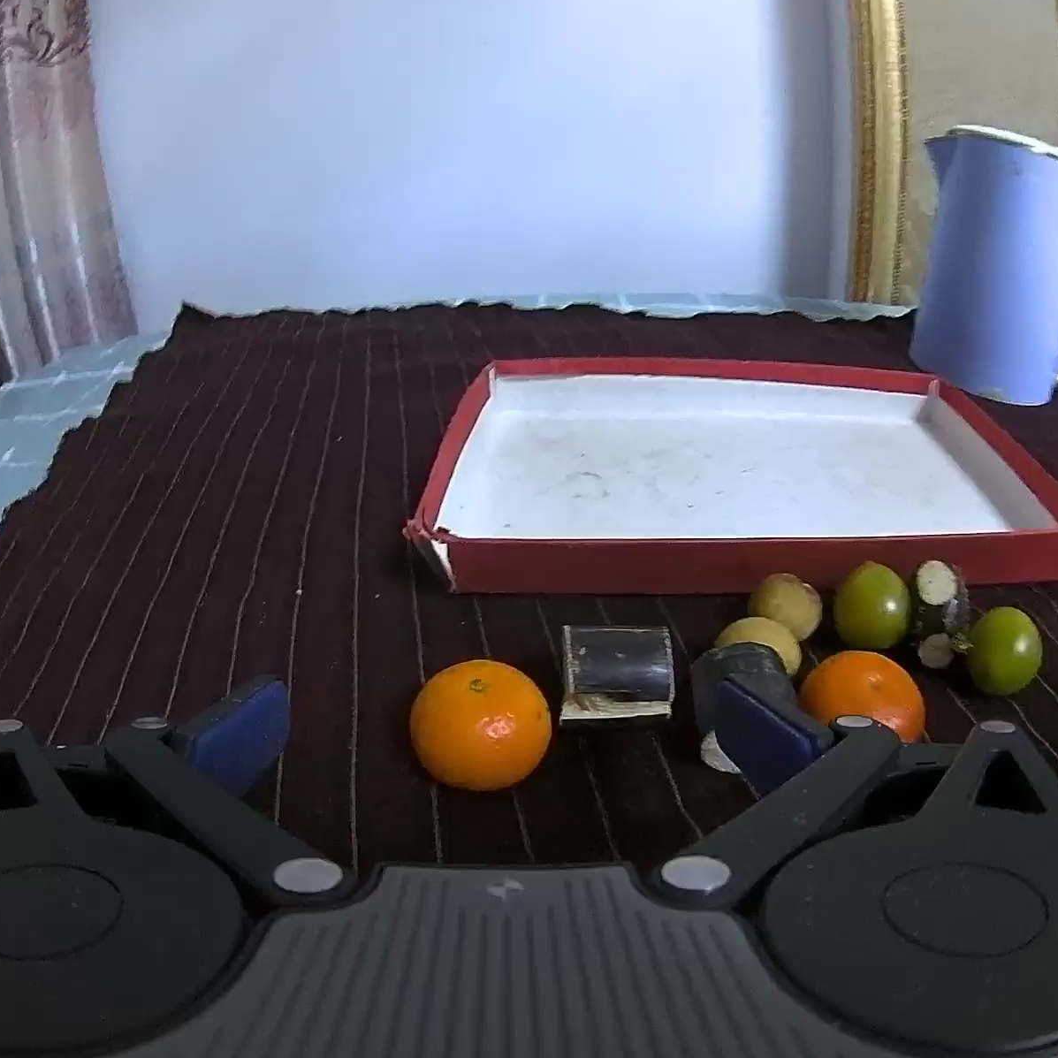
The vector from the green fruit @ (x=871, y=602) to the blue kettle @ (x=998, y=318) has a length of 0.384 m.
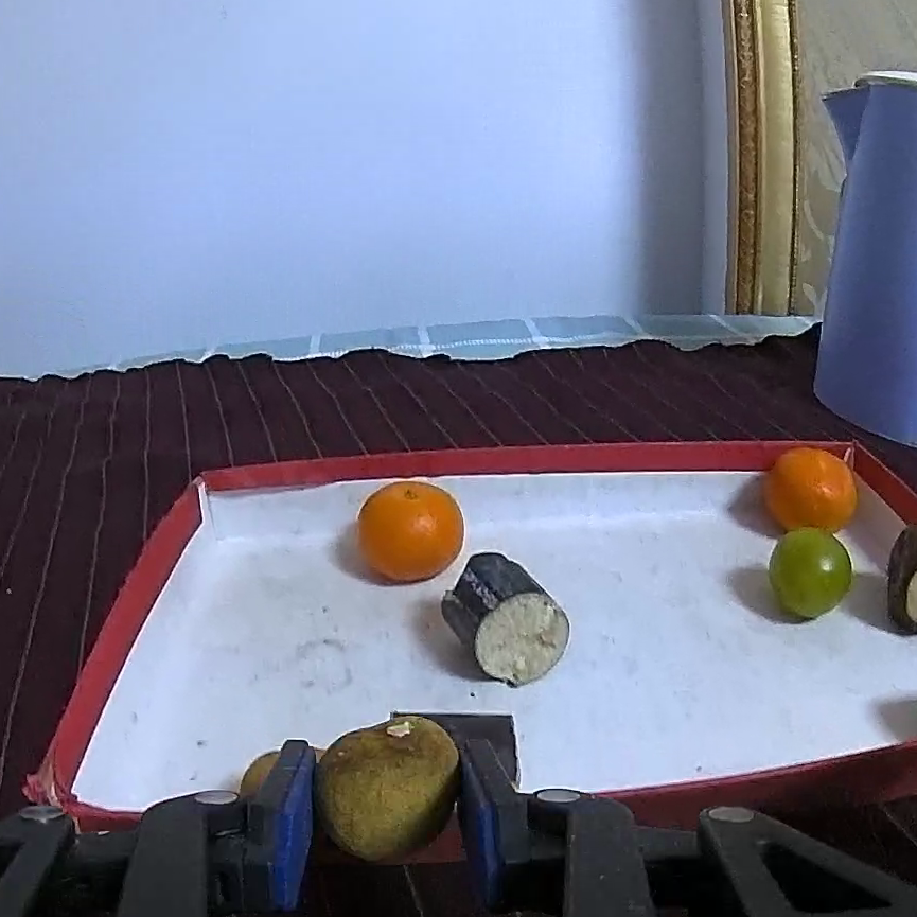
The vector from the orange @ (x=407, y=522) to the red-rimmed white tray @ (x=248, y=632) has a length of 0.073 m.
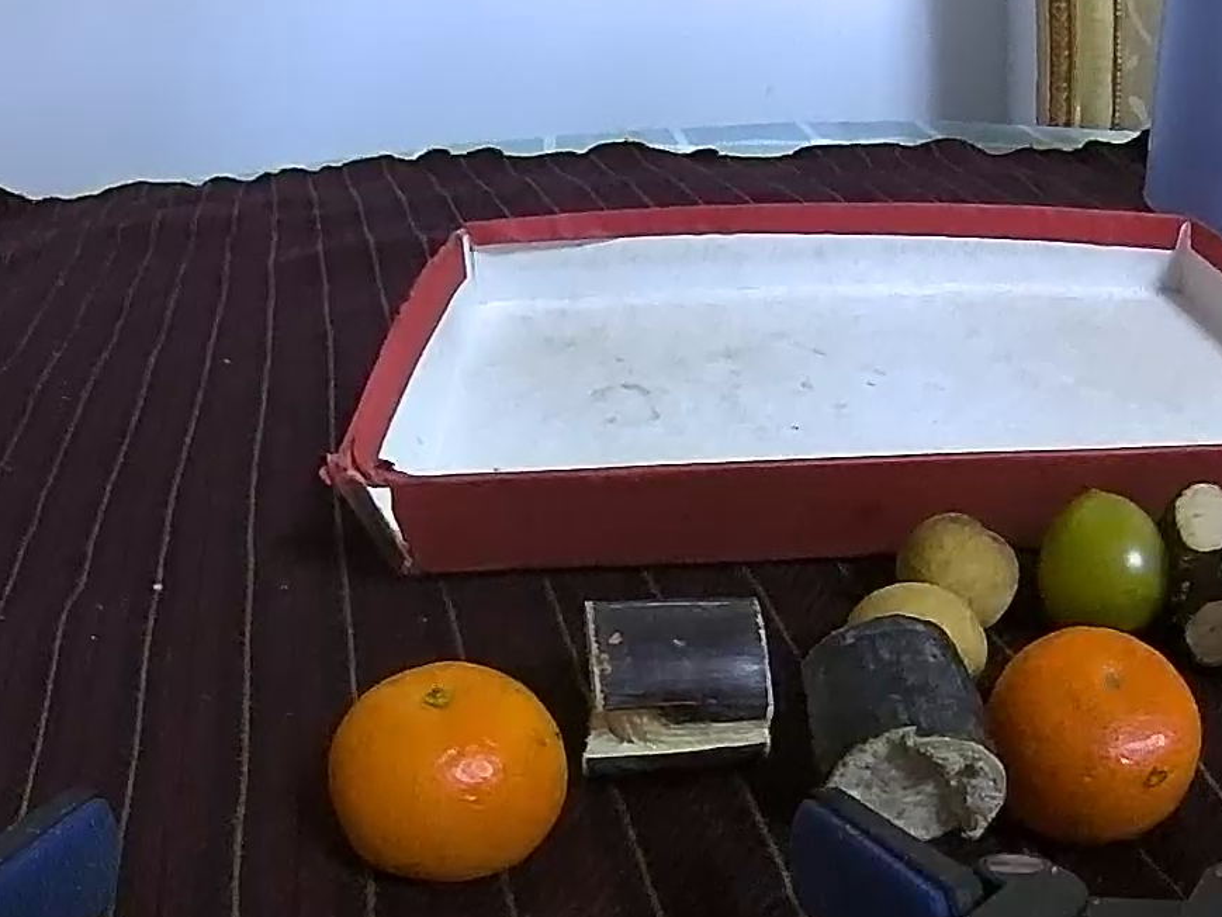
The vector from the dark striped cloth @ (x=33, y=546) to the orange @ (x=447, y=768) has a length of 0.185 m.
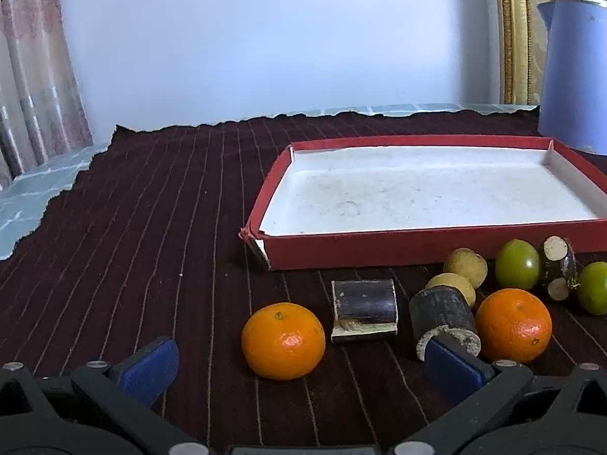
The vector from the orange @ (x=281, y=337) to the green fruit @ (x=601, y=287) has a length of 0.189 m.
